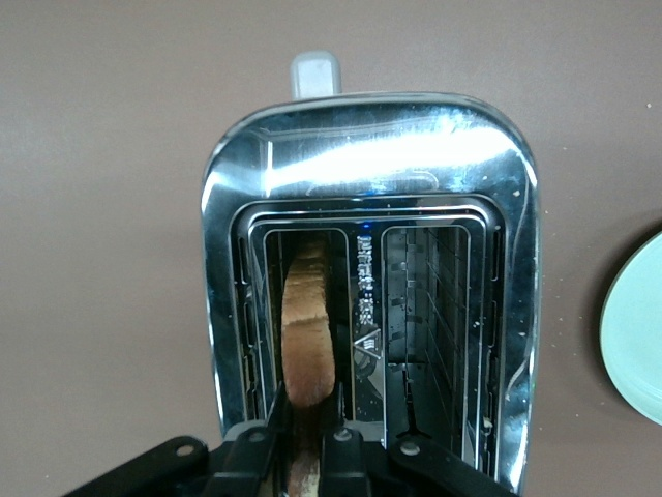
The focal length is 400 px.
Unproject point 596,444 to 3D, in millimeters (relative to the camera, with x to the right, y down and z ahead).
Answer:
(246, 180, 374)

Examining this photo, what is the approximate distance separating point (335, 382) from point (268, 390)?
0.047 meters

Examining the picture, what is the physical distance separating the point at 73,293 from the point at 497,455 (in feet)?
1.313

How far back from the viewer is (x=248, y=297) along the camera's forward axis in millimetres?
181

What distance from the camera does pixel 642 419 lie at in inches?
14.35

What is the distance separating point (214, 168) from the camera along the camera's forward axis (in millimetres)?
171

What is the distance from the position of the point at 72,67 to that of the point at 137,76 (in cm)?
6.0

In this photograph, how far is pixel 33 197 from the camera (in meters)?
0.381

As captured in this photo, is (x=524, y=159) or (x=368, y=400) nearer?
(x=524, y=159)

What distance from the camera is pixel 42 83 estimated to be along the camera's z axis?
1.173 ft

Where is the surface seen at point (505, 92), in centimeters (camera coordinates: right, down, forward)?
(13.8, -13.0, 32.2)

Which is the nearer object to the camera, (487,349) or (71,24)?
(487,349)

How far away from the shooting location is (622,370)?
342 mm

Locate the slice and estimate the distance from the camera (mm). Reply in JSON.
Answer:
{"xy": [308, 331], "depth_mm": 141}

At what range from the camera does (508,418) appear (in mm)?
182

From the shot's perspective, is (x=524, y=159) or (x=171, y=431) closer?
(x=524, y=159)

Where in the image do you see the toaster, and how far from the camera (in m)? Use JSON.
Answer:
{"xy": [361, 156], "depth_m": 0.163}

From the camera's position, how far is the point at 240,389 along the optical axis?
0.621ft

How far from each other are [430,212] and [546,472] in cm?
35.8
